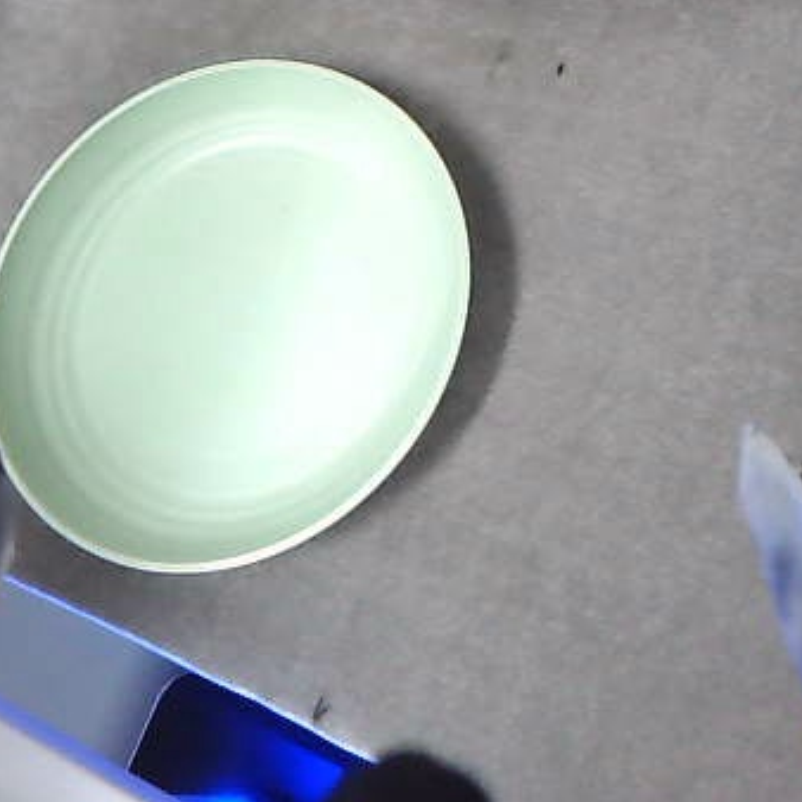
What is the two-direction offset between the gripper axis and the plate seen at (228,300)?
left: 6.2 cm, down: 8.8 cm
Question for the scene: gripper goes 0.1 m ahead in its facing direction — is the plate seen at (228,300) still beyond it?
yes
